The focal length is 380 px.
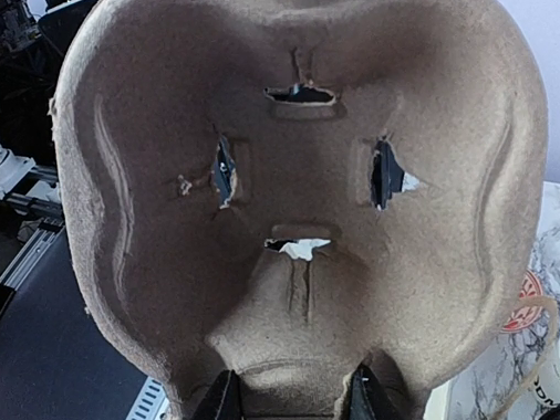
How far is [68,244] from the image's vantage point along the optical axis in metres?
0.692

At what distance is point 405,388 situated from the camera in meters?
0.084

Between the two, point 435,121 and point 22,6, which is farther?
point 22,6

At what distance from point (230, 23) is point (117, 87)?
0.025m

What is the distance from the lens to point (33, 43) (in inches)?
96.01

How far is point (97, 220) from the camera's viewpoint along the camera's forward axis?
72 millimetres

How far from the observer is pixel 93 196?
2.76 inches

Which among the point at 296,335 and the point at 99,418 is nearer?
the point at 296,335

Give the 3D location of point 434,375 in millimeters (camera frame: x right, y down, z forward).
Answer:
(37, 40, 81)

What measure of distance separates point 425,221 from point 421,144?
0.72 inches

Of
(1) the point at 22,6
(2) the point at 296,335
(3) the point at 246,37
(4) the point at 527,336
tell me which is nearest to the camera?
(3) the point at 246,37

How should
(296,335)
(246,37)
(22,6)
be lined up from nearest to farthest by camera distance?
(246,37), (296,335), (22,6)

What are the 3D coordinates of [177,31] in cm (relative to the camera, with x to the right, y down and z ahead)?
(-2.0, -3.4, 6.6)

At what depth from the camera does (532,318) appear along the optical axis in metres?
0.392

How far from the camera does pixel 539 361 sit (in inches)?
15.33

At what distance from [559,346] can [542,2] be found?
51.3 cm

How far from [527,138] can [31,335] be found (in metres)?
0.722

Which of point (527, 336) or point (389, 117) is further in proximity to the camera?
point (527, 336)

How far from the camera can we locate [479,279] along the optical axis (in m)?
0.074

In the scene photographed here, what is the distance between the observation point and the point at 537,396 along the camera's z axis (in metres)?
0.361

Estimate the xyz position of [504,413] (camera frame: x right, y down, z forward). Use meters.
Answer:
(0.270, 0.252, 0.364)

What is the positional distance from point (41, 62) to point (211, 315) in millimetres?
3398
